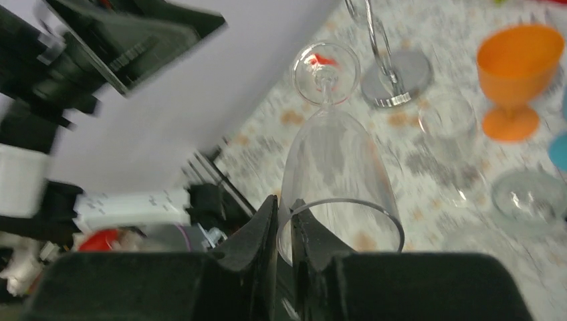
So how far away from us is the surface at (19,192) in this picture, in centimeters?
39.9 centimeters, roughly.
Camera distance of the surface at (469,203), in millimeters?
It's roughly 447 millimeters from the lens.
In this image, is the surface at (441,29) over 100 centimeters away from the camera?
Nope
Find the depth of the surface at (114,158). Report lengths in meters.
0.763 meters from the camera.
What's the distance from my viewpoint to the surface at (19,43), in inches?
10.9 inches or so.
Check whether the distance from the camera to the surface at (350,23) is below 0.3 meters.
Nope
